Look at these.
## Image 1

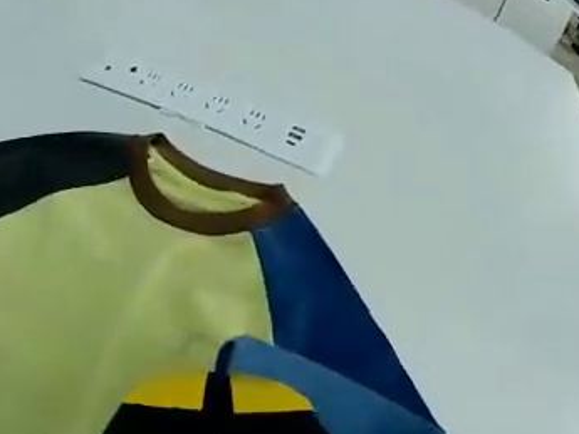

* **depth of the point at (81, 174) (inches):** 10
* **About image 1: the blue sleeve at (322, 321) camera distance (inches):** 10
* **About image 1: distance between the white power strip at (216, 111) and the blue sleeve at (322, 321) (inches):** 9
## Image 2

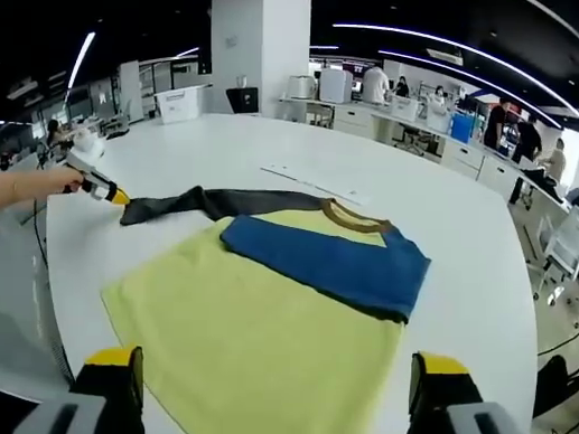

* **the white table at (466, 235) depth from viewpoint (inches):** 17
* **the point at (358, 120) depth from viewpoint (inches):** 86
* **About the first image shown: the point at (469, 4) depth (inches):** 60
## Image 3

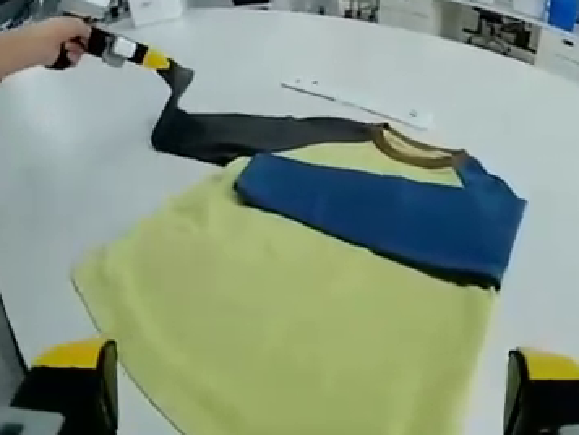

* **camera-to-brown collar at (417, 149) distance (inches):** 17
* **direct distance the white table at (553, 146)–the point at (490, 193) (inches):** 9
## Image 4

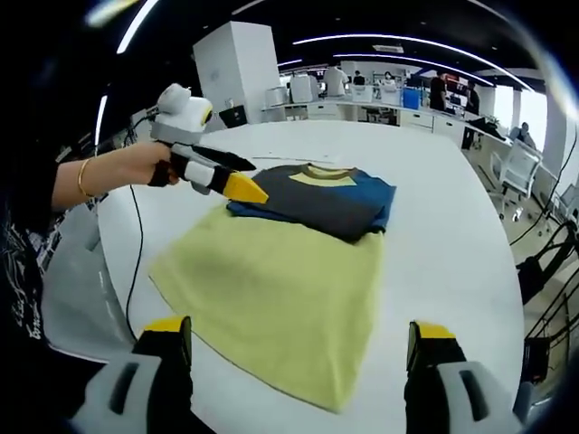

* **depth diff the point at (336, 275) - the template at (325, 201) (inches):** -4
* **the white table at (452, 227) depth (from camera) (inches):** 10
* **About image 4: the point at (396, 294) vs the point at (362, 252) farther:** point at (362, 252)
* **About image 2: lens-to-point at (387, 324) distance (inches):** 10
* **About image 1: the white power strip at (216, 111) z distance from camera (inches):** 13
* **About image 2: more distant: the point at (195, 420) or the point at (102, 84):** point at (102, 84)
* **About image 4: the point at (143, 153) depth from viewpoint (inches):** 6
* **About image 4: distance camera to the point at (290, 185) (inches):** 16
